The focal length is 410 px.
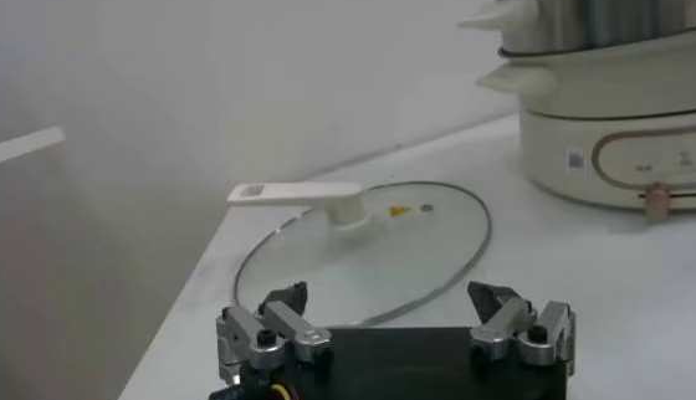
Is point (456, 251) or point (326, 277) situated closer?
point (456, 251)

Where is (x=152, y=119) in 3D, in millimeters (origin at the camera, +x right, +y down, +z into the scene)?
(-329, -135, 699)

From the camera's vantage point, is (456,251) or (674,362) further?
(456,251)

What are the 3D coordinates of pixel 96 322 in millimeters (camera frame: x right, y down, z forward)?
(-509, 248, 850)

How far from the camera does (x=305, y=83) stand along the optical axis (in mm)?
684

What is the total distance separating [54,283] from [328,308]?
2.347 ft

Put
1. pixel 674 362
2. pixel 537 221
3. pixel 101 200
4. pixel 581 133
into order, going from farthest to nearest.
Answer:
1. pixel 101 200
2. pixel 537 221
3. pixel 581 133
4. pixel 674 362

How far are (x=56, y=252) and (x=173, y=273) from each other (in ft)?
0.69

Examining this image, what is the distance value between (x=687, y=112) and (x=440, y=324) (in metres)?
0.24

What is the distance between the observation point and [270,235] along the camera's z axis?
0.55 metres

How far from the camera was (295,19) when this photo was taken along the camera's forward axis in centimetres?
64.5

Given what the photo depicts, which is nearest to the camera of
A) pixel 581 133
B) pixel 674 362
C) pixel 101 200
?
pixel 674 362

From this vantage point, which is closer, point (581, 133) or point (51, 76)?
point (581, 133)

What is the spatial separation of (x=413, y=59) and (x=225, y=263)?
437mm

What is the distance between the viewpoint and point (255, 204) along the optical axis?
0.43 m

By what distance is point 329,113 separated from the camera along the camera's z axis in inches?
27.75

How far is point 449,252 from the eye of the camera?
37.7 centimetres

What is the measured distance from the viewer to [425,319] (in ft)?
1.02

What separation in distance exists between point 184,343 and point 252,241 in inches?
7.33

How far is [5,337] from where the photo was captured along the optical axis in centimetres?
85.5

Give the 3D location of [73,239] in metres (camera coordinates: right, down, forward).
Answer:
(-0.507, 0.072, 0.777)

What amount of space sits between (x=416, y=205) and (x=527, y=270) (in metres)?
0.17

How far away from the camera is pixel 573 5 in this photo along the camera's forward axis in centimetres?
30.3
